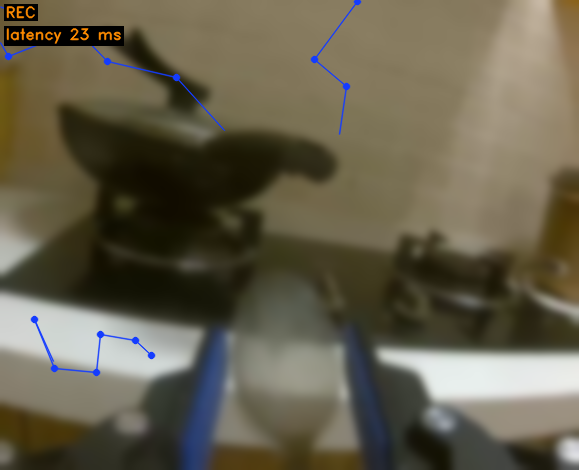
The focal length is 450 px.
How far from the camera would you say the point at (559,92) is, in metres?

Approximately 0.936m.

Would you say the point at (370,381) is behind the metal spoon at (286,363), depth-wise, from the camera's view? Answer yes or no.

No.

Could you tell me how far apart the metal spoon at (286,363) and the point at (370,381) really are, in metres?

Approximately 0.035m.

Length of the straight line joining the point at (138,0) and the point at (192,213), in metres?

Approximately 0.488m.

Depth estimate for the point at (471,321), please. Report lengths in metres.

Approximately 0.511m.

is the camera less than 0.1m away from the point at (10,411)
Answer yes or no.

No.

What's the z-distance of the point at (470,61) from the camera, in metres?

Approximately 0.882m.

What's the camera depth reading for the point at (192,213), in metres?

Approximately 0.570m.

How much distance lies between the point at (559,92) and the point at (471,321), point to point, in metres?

Approximately 0.772m.

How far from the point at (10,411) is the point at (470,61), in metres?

Approximately 1.006m.

